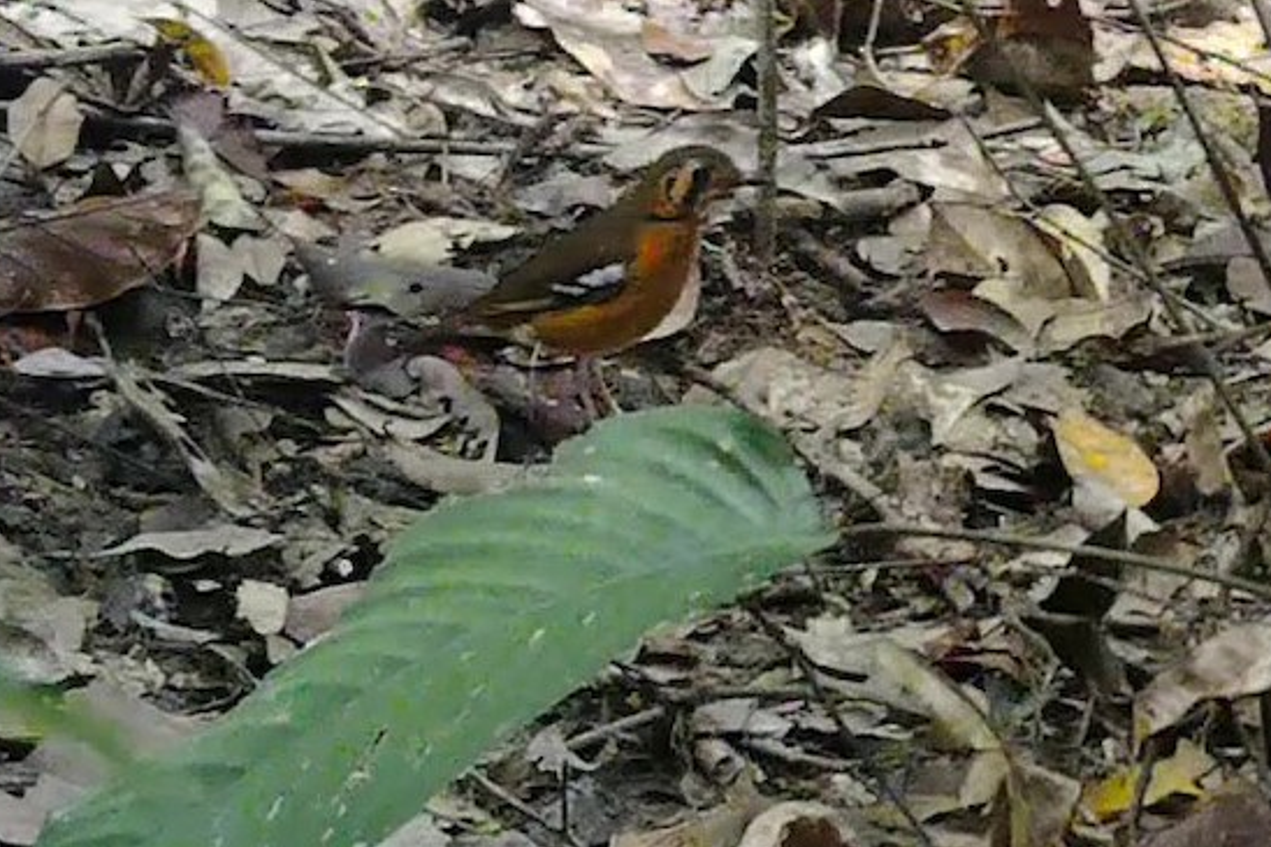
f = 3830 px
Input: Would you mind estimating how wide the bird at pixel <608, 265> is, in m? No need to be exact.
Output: 0.07 m.
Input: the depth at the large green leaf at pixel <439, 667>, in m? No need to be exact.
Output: 1.50 m.
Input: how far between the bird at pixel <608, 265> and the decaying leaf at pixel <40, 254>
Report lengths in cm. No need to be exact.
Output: 33 cm.
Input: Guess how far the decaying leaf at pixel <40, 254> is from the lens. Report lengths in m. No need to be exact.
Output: 2.16 m.
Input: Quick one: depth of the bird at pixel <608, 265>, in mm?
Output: 2134 mm.
